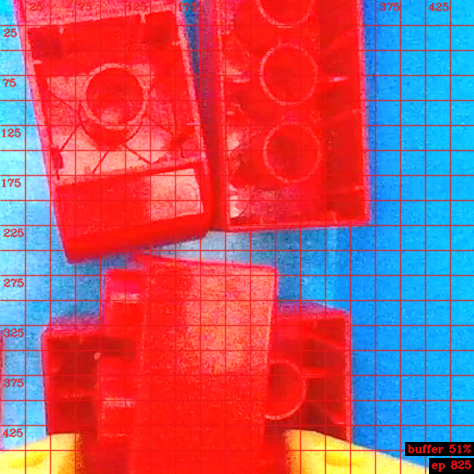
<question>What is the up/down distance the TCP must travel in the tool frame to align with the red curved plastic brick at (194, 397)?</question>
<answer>The red curved plastic brick at (194, 397) is 0.8 inches up.</answer>
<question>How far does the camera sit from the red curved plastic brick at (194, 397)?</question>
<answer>Estimated at 3.1 inches.</answer>
